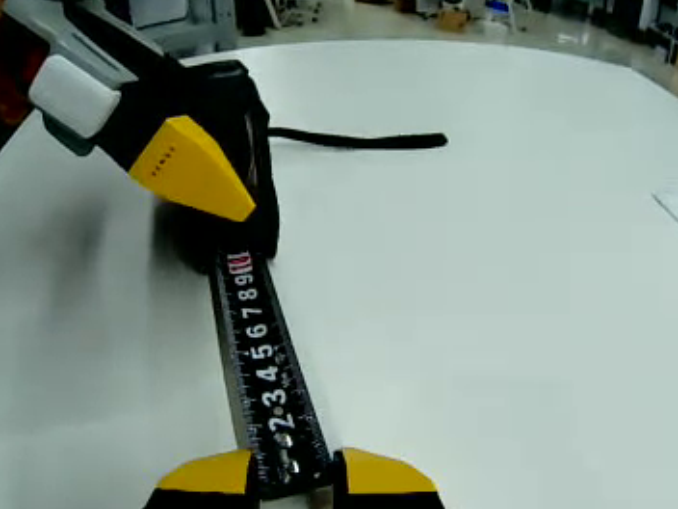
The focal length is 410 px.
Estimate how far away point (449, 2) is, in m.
3.697
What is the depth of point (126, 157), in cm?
14.2
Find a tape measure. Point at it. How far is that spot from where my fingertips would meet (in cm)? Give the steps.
Where the fingertips would meet: pixel (311, 439), depth ≈ 12.5 cm
Tape measure: pixel (286, 442), depth ≈ 11.2 cm
Ahead = object depth - fingertip depth = 11.2 - 12.5 = -1.3 cm
Right of the fingertips ≈ -0.8 cm
Down from the fingertips ≈ -0.6 cm
Straight-line distance = √(ahead² + right² + down²) = √((-1.3)² + (-0.8)² + (-0.6)²) = 1.6 cm
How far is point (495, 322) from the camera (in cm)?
16.7
